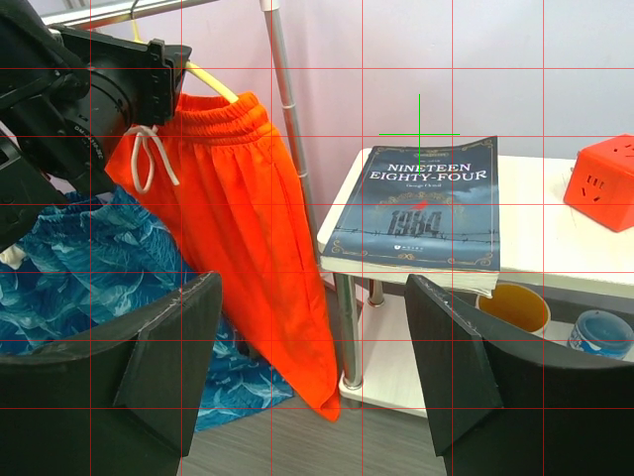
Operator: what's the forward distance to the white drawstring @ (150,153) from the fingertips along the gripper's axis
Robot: 0.275 metres.
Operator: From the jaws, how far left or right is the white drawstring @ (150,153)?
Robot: Left by 0.191 metres.
